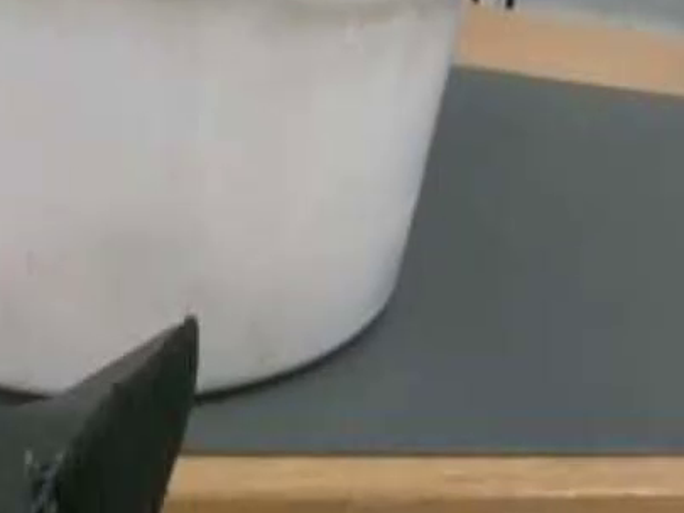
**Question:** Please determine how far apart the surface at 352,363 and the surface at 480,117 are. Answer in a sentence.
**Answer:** In the real scene, the surface at 352,363 and the surface at 480,117 are separated by 266 mm, point to point.

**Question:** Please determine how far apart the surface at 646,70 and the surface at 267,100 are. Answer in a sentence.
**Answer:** In the real scene, the surface at 646,70 and the surface at 267,100 are separated by 555 mm, point to point.

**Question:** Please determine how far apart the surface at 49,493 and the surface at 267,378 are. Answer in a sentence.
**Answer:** In the real scene, the surface at 49,493 and the surface at 267,378 are separated by 174 mm, point to point.

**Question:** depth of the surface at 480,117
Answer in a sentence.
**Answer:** In camera coordinates, the surface at 480,117 has a depth of 515 mm.

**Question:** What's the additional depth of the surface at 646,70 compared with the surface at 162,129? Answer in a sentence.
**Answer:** With the surface at 162,129 set to zero depth, the surface at 646,70 sits at 475 mm.

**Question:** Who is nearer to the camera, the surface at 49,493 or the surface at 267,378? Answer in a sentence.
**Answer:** Of the surface at 49,493 and the surface at 267,378, the camera is closer to the surface at 49,493.

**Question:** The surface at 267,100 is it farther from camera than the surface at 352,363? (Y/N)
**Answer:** N

